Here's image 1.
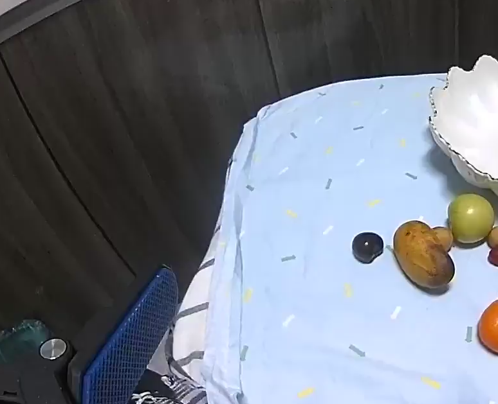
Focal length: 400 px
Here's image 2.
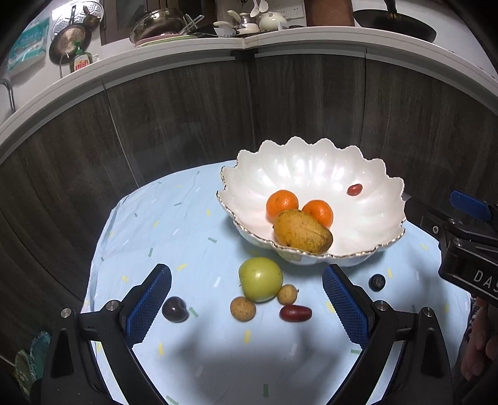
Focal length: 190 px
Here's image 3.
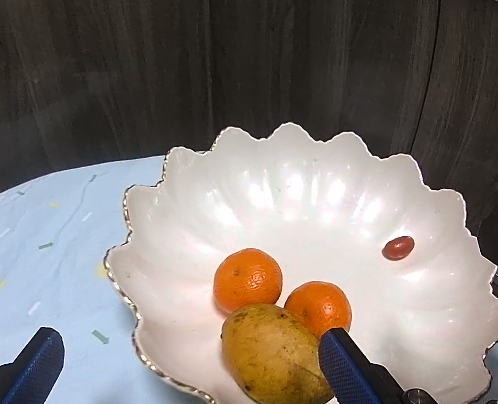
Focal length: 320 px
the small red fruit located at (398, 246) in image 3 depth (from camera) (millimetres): 263
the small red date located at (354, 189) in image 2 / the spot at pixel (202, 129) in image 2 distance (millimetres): 444
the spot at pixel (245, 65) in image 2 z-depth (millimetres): 501
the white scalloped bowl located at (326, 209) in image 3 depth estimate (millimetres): 312
